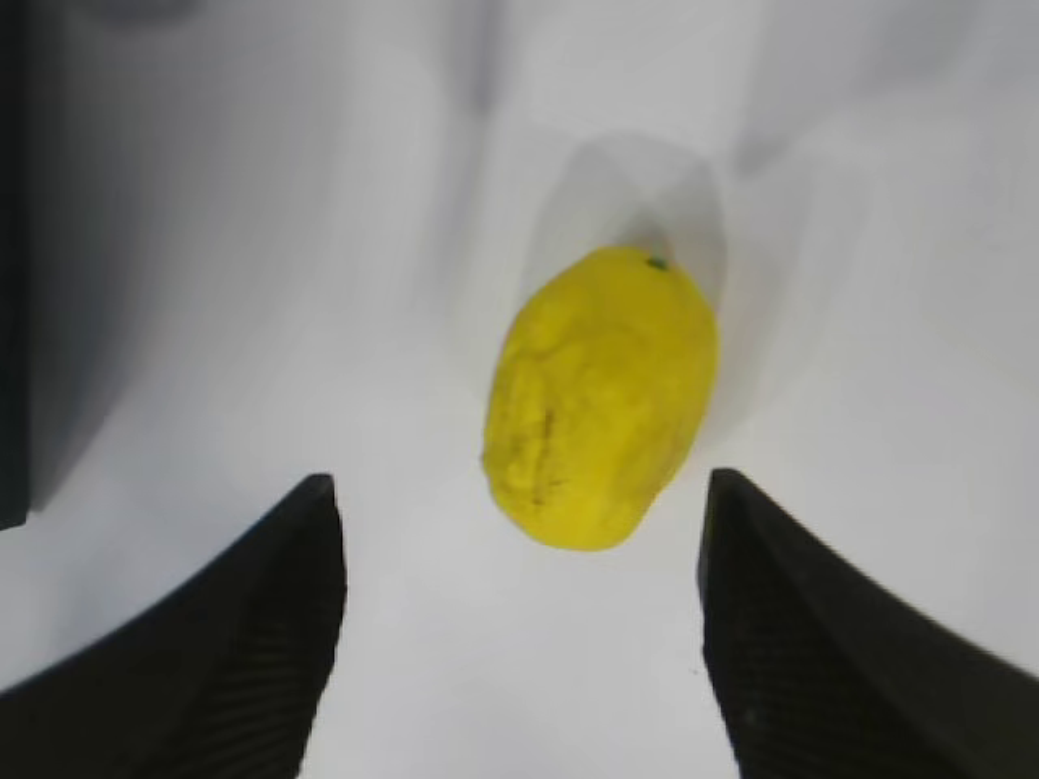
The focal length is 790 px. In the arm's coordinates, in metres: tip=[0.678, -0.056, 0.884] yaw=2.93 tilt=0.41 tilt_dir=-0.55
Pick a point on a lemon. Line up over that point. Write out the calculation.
Lemon: at (601, 398)
Going straight down, the gripper lands at: (596, 422)
Offset right in the image ≈ 0.000 m
Offset up in the image ≈ 0.004 m
Image right, in the arm's axes = (cos(yaw), sin(yaw)) = (cos(2.93), sin(2.93)) = (-0.978, 0.210)
Image up, in the arm's axes = (-sin(yaw), cos(yaw)) = (-0.210, -0.978)
Move = offset right · image right + offset up · image up = 0.000 · (-0.978, 0.210) + 0.004 · (-0.210, -0.978) = (-0.001, -0.004) m
Target = tip + move = (0.678, -0.056) + (-0.001, -0.004) = (0.677, -0.060) m
Length of the move = √((-0.001)² + (-0.004)²) = 0.004 m
Already lined up (within 0.02 m)? 0.004 < 0.02, so yes
